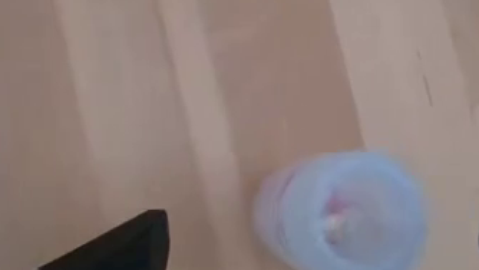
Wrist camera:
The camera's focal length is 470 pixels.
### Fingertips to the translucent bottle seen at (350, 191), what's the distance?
0.5 inches

